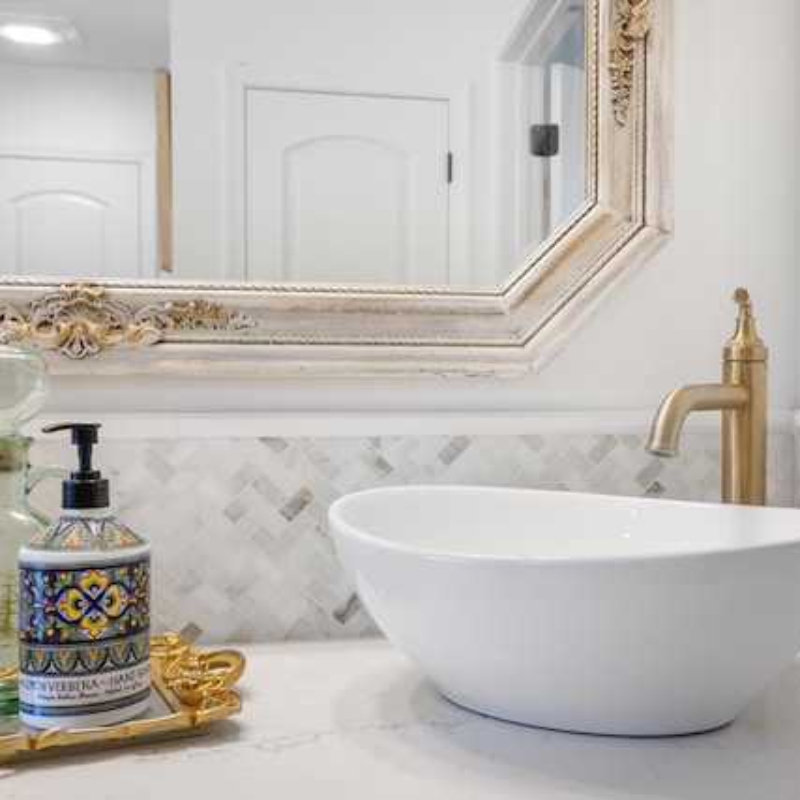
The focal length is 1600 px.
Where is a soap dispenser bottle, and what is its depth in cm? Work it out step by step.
Pixel: (83, 607)
Endpoints: (83, 724), (87, 424)
Apparent size = sqrt((87 - 83)^2 + (724 - 424)^2) = 300 px
Real size: about 21.0 cm
Depth = focal length * real size / apparent size = 1600 * 21.0 / 300 = 112.0 cm
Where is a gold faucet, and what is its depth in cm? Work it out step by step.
Pixel: (733, 409)
Endpoints: (722, 501), (737, 289)
Apparent size = sqrt((737 - 722)^2 + (501 - 289)^2) = 213 px
Real size: about 19.0 cm
Depth = focal length * real size / apparent size = 1600 * 19.0 / 213 = 142.7 cm
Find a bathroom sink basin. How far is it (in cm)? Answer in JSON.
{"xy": [592, 598], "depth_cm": 106.3}
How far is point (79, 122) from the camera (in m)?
1.41
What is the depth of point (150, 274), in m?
1.43
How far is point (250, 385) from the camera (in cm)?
144.7
